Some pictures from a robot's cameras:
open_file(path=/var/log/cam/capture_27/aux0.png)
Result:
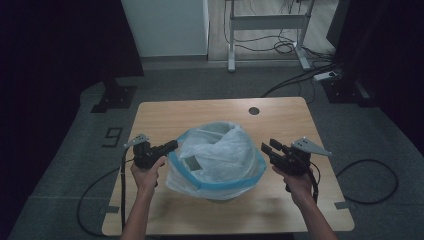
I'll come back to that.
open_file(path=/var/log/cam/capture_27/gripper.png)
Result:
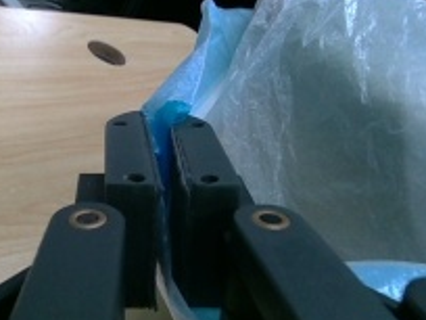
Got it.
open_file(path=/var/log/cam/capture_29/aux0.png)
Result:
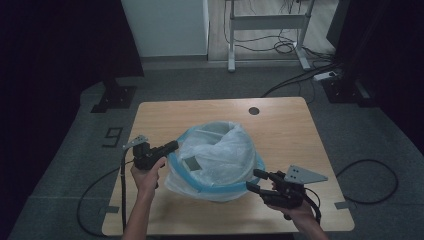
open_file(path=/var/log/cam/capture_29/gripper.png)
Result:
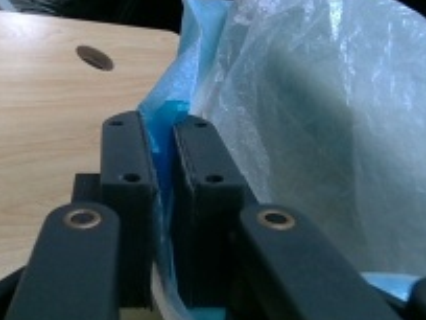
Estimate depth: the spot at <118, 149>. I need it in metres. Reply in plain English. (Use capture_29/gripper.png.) About 0.094 meters from the camera.
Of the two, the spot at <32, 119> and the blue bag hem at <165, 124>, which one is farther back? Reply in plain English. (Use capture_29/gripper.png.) Farther: the spot at <32, 119>
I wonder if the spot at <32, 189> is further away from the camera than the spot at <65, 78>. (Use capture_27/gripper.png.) no
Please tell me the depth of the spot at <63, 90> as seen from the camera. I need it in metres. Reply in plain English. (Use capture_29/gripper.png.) Somewhere near 0.429 meters.
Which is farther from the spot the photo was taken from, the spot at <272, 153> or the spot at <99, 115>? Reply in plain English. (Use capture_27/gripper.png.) Probably the spot at <99, 115>.
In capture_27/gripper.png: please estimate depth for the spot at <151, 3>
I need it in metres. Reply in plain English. 1.641 meters from the camera.
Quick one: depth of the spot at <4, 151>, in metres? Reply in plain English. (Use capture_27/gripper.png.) Depth: 0.310 meters.
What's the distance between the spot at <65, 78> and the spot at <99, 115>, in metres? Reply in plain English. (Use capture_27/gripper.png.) I get 0.057 meters.
